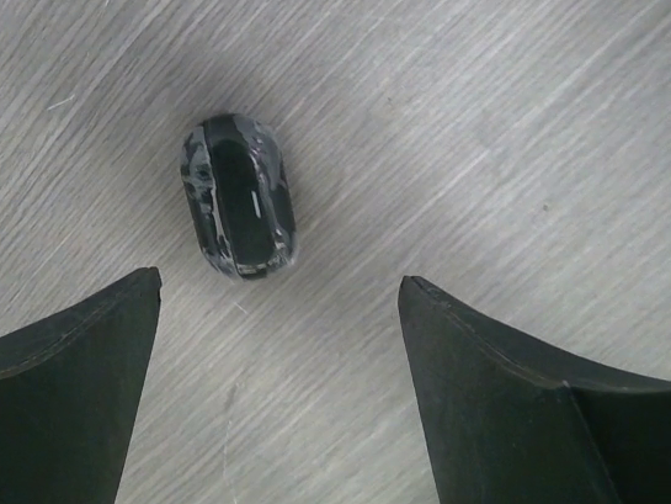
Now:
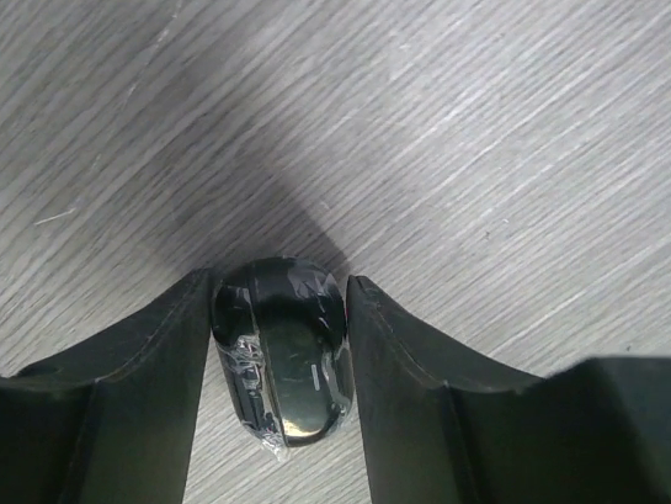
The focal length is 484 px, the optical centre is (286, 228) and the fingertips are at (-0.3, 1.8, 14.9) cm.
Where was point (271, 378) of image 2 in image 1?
[221, 203]
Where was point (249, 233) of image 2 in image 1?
[199, 108]
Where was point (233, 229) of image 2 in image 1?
[187, 106]
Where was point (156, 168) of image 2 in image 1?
[128, 59]
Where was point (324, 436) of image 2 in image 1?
[271, 270]
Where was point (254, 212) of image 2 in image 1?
[201, 90]
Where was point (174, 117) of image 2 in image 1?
[137, 20]
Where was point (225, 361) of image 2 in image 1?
[188, 191]
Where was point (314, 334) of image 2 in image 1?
[253, 164]
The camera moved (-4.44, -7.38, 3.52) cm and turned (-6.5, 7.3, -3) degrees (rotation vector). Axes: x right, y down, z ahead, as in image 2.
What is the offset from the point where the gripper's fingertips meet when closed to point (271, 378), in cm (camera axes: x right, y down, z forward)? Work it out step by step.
In image 1: (221, 203)
Lens distortion: small
Without the rotation = (221, 203) rotated by (6.5, -7.3, 3) degrees = (158, 141)
Disparity in y = 141 − 378 = -237 px
Pixels from centre = 141 − 228 = -87 px
Depth = (focal length × move down − pixels from centre × move ahead) ÷ disparity = (484 × (-7.38) − (-87) × 3.52) ÷ (-237) = (-3571.92 − (-306.24)) ÷ (-237) = -3265.68 ÷ (-237) = 13.8 cm
Right of the camera = (x − centre x) × depth ÷ focal length = (271 − 286) × 13.8 ÷ 484 = -0.4 cm
Down from the camera = (y − centre y) × depth ÷ focal length = (378 − 228) × 13.8 ÷ 484 = 4.3 cm
Offset = (right, down, depth) − fingertips = (-0.4, 4.3, 13.8) − (-0.3, 1.8, 14.9) = (-0.1, 2.5, -1.1) cm
Is that point where the fingertips would close? maybe
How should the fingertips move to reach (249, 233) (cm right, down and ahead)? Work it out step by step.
In image 1: (199, 108)
Lens distortion: small
Without the rotation = (199, 108) rotated by (6.5, -7.3, 3) degrees = (137, 36)
Disparity in y = 36 − 233 = -197 px
Pixels from centre = 36 − 228 = -192 px
Depth = (focal length × move down − pixels from centre × move ahead) ÷ disparity = (484 × (-7.38) − (-192) × 3.52) ÷ (-197) = (-3571.92 − (-675.84)) ÷ (-197) = -2896.08 ÷ (-197) = 14.7 cm
Right of the camera = (x − centre x) × depth ÷ focal length = (249 − 286) × 14.7 ÷ 484 = -1.1 cm
Down from the camera = (y − centre y) × depth ÷ focal length = (233 − 228) × 14.7 ÷ 484 = 0.2 cm
Offset = (right, down, depth) − fingertips = (-1.1, 0.2, 14.7) − (-0.3, 1.8, 14.9) = (-0.8, -1.6, -0.2) cm
Is that point where the fingertips would close? maybe
